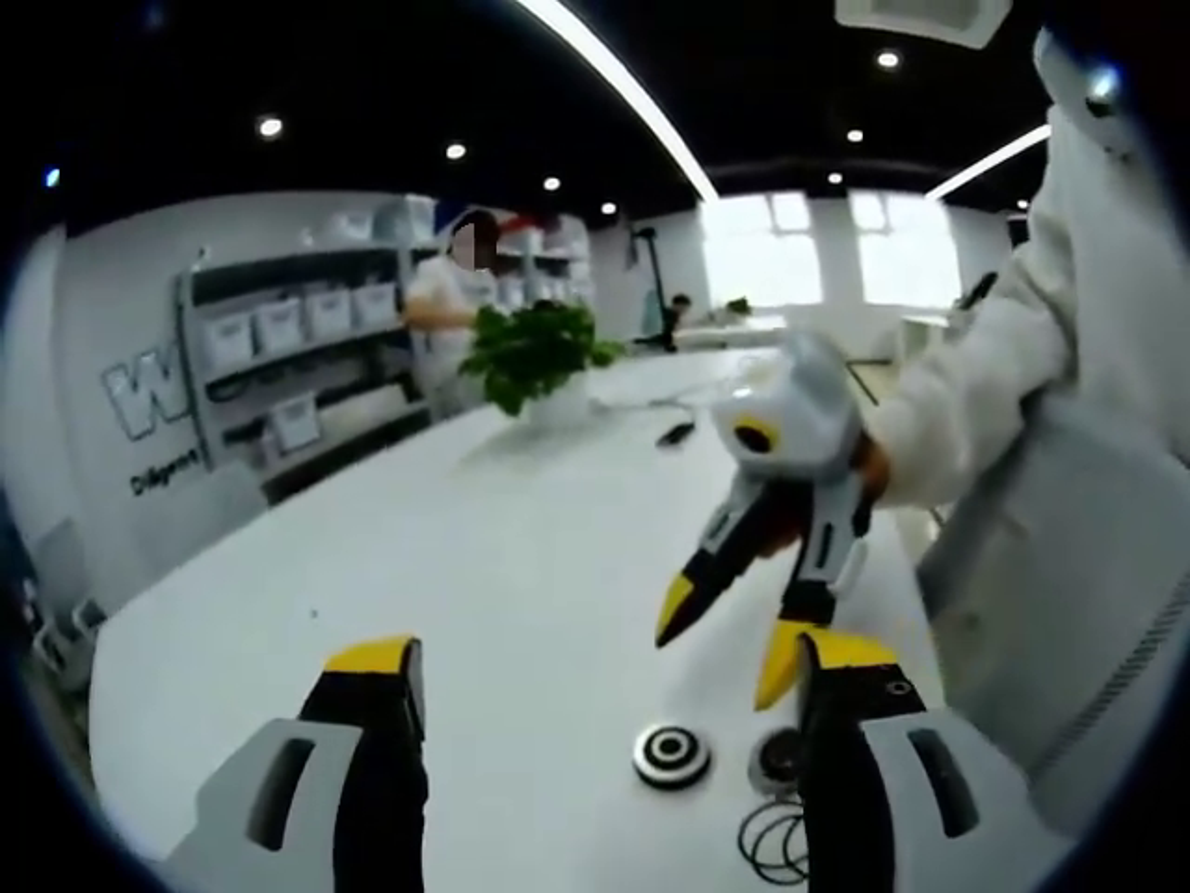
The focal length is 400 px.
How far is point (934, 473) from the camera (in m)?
0.20
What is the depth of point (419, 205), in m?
2.16
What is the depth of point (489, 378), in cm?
79.4
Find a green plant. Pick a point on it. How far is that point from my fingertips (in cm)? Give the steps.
Where the fingertips would meet: pixel (615, 641), depth ≈ 11.6 cm
Green plant: pixel (527, 352), depth ≈ 76.3 cm
Ahead = object depth - fingertip depth = 76.3 - 11.6 = 64.7 cm
Right of the fingertips ≈ -15.8 cm
Down from the fingertips ≈ -26.7 cm
Straight-line distance = √(ahead² + right² + down²) = √(64.7² + (-15.8)² + (-26.7)²) = 71.8 cm
